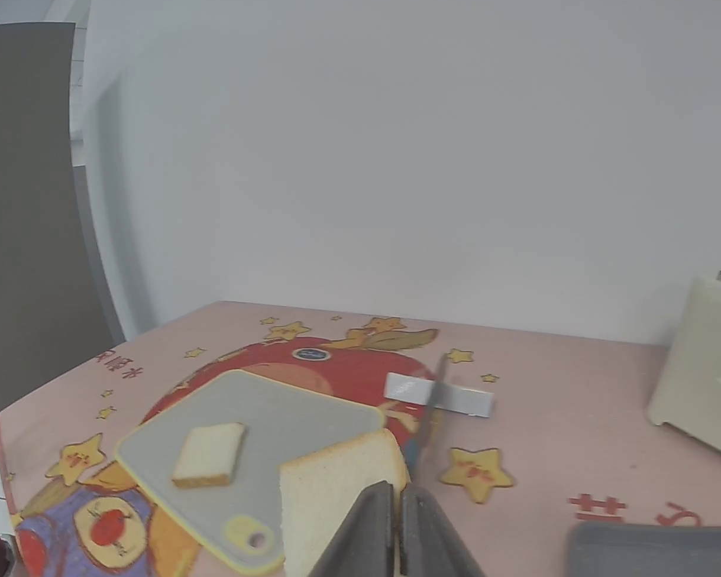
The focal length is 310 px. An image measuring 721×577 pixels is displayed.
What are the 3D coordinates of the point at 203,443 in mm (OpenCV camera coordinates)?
(-153, 142, 258)

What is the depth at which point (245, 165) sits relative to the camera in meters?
0.630

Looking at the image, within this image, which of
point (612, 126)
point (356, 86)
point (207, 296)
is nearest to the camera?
point (612, 126)

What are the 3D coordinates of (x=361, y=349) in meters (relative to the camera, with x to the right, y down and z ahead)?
(0.001, 0.088, 0.449)

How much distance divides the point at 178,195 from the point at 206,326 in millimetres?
386

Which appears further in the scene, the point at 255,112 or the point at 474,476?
the point at 255,112

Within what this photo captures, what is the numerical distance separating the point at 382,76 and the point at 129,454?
0.614m

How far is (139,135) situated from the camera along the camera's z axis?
0.781 meters

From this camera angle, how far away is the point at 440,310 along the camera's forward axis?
0.513m

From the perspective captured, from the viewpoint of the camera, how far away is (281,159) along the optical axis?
1.925 feet

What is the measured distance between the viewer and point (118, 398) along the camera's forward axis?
362mm

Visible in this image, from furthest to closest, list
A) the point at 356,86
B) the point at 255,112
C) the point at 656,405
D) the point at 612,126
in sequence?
the point at 255,112 → the point at 356,86 → the point at 612,126 → the point at 656,405

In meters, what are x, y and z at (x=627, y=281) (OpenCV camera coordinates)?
(0.390, -0.022, 0.361)

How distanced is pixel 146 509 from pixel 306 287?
0.481 metres

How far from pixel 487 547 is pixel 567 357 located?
30.7 cm

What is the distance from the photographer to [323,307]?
62.7cm

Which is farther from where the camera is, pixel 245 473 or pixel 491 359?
pixel 491 359

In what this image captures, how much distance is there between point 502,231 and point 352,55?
389 mm

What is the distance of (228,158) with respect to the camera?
0.646 m

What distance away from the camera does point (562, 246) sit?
39.9 cm

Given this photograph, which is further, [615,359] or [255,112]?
[255,112]

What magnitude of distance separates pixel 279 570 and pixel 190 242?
0.795m

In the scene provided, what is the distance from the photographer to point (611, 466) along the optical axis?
0.603 feet
